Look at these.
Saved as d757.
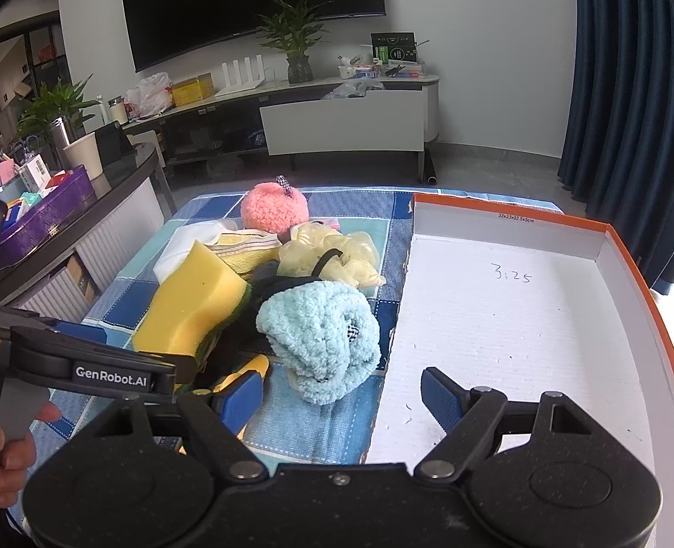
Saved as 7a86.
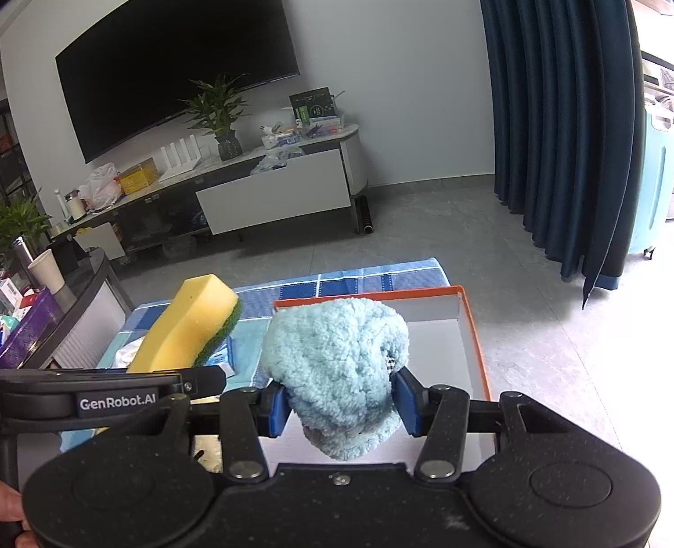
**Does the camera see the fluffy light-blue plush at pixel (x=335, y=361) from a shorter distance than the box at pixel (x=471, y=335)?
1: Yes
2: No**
1

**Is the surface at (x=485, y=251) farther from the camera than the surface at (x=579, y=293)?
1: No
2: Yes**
2

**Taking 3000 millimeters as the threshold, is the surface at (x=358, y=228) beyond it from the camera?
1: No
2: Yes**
1

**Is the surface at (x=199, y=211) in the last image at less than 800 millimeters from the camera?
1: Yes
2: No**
2

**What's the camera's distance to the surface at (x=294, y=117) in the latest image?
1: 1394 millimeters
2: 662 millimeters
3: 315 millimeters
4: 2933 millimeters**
1

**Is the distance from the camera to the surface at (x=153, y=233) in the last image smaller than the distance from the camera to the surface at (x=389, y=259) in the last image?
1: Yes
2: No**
2

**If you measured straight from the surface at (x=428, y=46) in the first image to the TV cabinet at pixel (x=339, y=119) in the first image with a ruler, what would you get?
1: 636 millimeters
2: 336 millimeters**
1

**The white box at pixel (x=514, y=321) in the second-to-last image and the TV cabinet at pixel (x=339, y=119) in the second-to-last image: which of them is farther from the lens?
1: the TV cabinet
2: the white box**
1

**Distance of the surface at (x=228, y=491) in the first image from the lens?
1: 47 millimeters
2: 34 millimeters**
1

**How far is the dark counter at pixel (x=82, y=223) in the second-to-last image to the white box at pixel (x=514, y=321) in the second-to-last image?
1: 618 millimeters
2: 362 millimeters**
1

